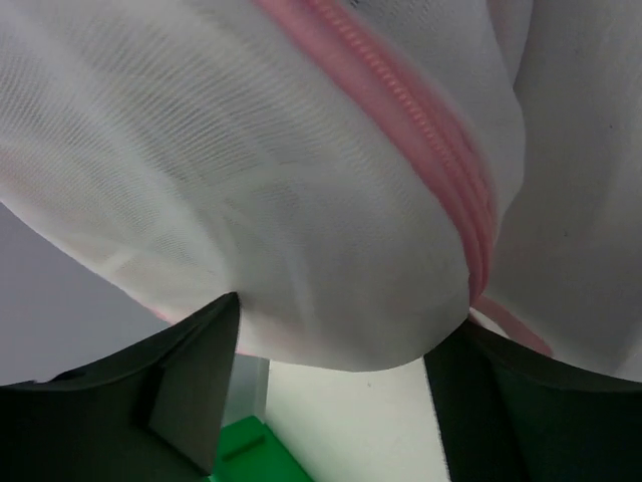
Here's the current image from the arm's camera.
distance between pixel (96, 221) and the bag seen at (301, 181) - 75 mm
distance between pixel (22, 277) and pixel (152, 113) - 172 mm
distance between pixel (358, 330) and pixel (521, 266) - 64 mm
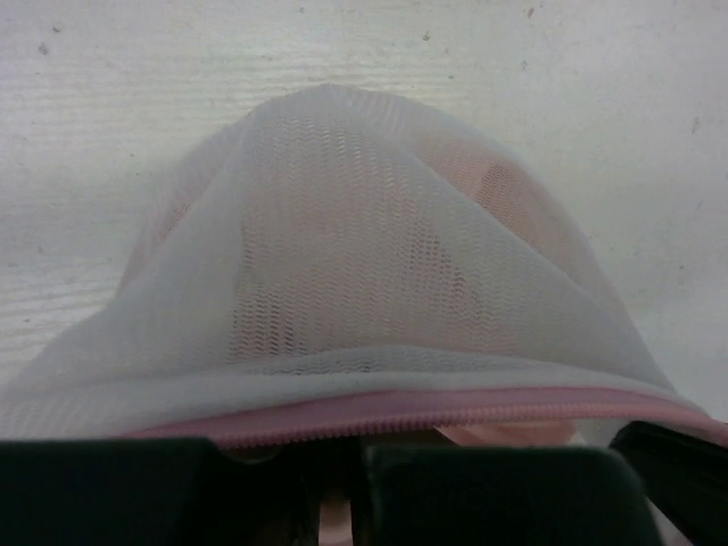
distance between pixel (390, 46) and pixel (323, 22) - 24 mm
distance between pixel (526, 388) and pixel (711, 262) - 215 mm
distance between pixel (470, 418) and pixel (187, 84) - 129 mm
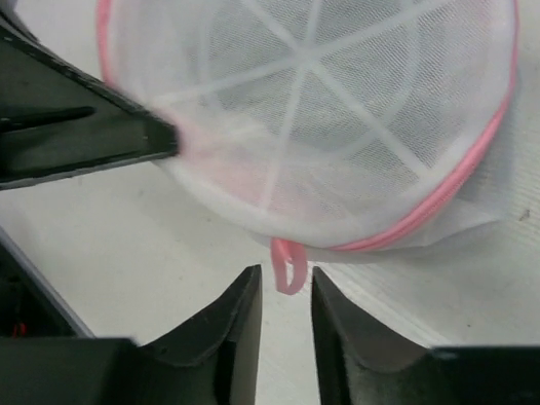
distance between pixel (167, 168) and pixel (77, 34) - 367 mm
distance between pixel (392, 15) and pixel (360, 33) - 12 mm
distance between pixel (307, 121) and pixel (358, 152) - 23 mm
